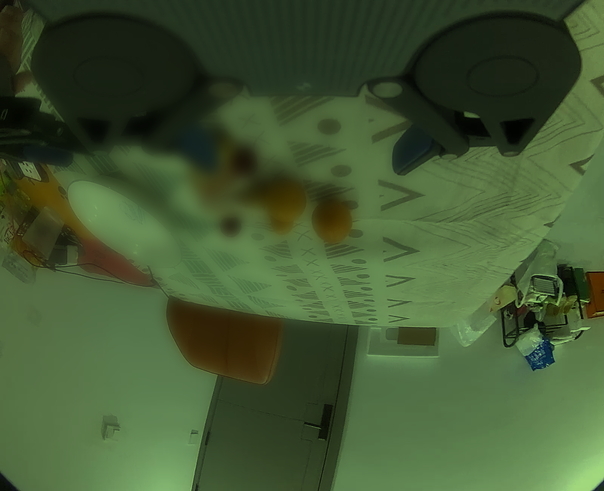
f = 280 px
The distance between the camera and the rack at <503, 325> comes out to 1.41 meters.
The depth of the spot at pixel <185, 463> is 1.22 meters.
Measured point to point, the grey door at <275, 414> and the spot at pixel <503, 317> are 1.59 meters apart.
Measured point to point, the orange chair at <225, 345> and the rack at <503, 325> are 1.65 meters apart.
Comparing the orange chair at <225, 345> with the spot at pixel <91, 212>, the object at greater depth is the orange chair at <225, 345>.
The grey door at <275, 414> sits 1.48 meters from the camera.
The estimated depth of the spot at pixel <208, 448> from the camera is 1.40 meters.
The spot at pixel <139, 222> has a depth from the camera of 0.38 meters.
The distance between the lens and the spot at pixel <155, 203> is 0.31 meters.
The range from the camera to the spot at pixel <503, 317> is 1.44 meters.
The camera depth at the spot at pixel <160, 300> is 1.24 meters.
